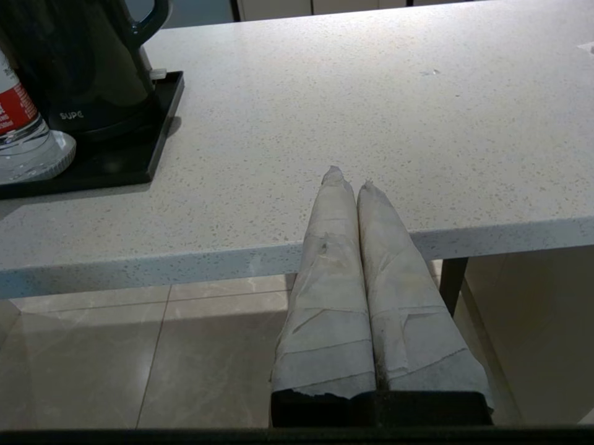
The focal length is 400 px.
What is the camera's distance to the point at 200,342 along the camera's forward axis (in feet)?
4.197

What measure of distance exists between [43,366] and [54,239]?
1.155m

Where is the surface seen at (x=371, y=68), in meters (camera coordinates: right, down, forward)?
(0.104, -0.214, 0.546)

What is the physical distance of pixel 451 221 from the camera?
0.318m

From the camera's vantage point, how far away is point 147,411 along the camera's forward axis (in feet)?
3.750

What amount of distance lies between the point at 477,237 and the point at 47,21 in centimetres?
44.2

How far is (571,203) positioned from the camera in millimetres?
320

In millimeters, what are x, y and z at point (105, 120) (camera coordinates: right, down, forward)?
(-216, -115, 460)

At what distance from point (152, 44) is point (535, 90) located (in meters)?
0.611

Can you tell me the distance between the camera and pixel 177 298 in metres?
1.414

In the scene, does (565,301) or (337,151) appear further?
(565,301)

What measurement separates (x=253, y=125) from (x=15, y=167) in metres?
0.242

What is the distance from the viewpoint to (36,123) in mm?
400

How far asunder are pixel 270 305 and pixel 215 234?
1.045 metres

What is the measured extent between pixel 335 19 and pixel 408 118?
36.3 centimetres

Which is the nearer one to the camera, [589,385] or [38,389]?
[589,385]

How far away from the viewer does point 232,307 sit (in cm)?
136.1

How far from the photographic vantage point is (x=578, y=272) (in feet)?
2.196

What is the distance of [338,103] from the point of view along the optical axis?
48.4cm

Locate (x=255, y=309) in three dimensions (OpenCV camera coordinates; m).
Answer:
(-0.137, 0.292, 1.346)

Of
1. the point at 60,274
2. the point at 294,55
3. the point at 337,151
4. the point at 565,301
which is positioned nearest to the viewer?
the point at 60,274

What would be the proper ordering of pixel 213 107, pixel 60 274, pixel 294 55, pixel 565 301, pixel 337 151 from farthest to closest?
pixel 565 301, pixel 294 55, pixel 213 107, pixel 337 151, pixel 60 274

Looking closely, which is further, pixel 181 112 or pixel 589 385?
pixel 589 385
